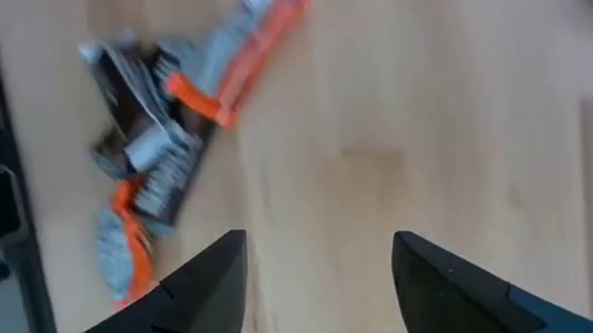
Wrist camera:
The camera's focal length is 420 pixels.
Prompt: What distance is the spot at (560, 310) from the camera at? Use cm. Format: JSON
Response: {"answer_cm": 6.5}

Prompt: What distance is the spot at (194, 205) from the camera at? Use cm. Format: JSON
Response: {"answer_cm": 24.5}

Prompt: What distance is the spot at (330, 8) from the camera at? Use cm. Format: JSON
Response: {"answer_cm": 22.4}

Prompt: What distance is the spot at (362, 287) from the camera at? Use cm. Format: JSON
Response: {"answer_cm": 23.6}

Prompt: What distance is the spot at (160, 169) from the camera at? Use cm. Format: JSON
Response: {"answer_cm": 23.0}

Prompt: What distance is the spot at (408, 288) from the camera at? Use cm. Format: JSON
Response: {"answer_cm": 9.4}

